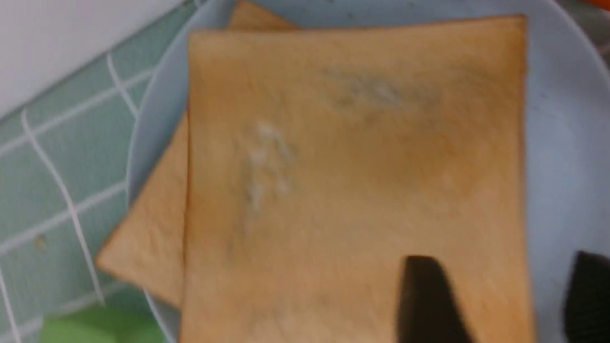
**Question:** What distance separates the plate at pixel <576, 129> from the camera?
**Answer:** 18.2 centimeters.

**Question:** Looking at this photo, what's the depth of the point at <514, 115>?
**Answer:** 16.3 centimeters.

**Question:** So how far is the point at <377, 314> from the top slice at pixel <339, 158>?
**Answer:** 5.4 centimeters.

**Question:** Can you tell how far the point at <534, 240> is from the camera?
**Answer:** 18.3 centimeters.

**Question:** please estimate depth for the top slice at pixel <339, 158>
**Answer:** 17.3 centimeters.

